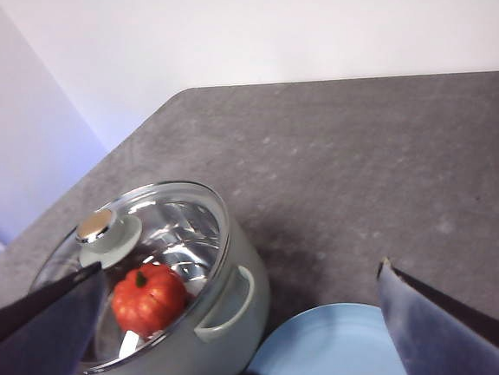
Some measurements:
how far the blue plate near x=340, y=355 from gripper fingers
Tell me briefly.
About 12.0 inches from the blue plate near x=340, y=355.
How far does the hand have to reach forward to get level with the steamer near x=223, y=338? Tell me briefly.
6.7 inches ahead.
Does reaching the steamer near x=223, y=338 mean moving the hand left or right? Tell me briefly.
Confirmed: left.
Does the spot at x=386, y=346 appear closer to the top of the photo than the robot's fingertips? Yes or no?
No.
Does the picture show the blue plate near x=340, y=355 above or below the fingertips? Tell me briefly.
In the picture, the blue plate near x=340, y=355 is below the fingertips.
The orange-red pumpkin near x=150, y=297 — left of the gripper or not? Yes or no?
Yes.
